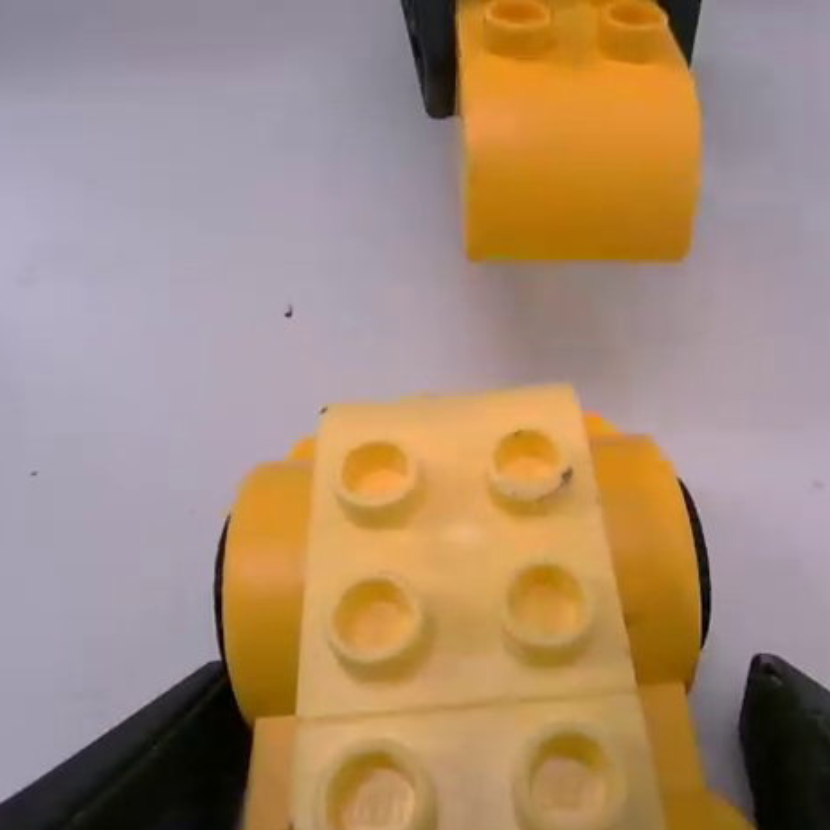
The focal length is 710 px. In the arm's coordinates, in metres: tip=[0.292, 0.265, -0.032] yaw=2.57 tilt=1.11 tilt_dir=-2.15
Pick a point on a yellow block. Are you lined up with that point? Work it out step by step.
Yellow block: pixel (577, 89)
Spot straight below the gripper: (493, 699)
Gap right in the image ≈ 0.011 m
Gap up in the image ≈ 0.062 m
Image right, in the arm's axes = (cos(yaw), sin(yaw)) = (cos(2.57), sin(2.57)) = (-0.841, 0.541)
Image up, in the arm's axes = (-sin(yaw), cos(yaw)) = (-0.541, -0.841)
Move = gap right · image right + gap up · image up = 0.011 · (-0.841, 0.541) + 0.062 · (-0.541, -0.841) = (-0.043, -0.046) m
Goal = tip + move = (0.292, 0.265) + (-0.043, -0.046) = (0.249, 0.219) m
Distance to move = √((-0.043)² + (-0.046)²) = 0.063 m
Lined up (within 0.02 m)? 0.063 ≥ 0.02, so no
